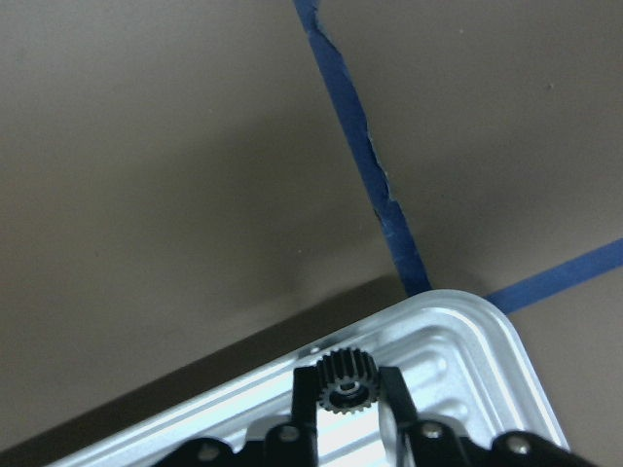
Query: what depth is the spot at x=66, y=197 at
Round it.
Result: 18 centimetres
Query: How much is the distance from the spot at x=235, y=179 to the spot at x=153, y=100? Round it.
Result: 5 centimetres
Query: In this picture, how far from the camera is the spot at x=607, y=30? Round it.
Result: 18 centimetres
